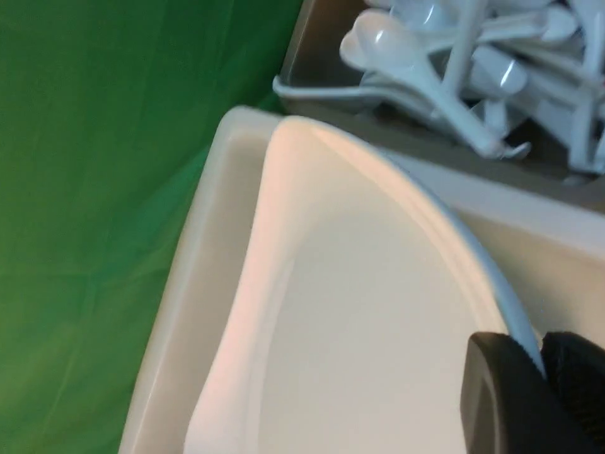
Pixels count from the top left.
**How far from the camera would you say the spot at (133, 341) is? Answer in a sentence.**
The scene depth at the spot at (133, 341) is 50.7 centimetres.

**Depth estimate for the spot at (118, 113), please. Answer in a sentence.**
In camera coordinates, the spot at (118, 113) has a depth of 42.7 centimetres.

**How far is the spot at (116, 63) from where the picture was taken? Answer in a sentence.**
The distance between the lens and the spot at (116, 63) is 41.4 centimetres.

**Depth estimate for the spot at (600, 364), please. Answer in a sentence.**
The spot at (600, 364) sits 10.0 centimetres from the camera.

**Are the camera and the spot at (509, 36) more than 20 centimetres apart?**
yes

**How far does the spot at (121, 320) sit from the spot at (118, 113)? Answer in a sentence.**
From the spot at (118, 113) to the spot at (121, 320) it is 17.8 centimetres.

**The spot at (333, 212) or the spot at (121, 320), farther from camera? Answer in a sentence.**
Looking at the spot at (333, 212) and the spot at (121, 320), the one further back is the spot at (121, 320).

